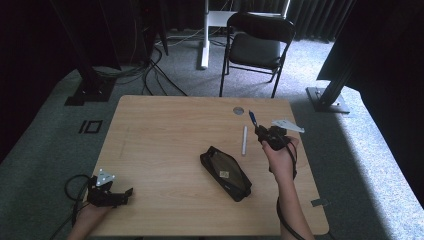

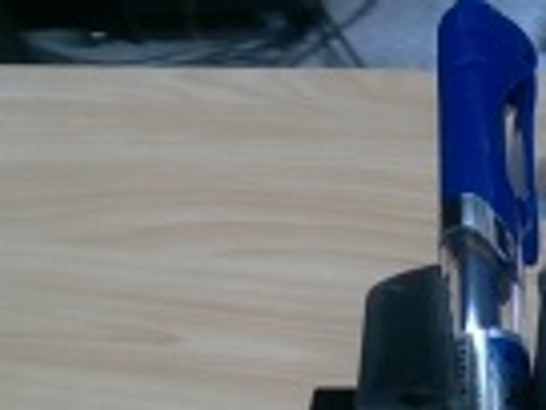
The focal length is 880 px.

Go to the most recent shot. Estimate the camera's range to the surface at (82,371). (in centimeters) 34.8 cm
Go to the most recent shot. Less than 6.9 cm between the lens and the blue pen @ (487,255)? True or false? False
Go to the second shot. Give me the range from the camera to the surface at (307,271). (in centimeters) 35.7 cm
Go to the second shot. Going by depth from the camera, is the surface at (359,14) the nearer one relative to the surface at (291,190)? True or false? False
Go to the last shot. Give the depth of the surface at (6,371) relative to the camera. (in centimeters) 36.0 cm
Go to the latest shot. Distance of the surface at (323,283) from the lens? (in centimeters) 34.9 cm
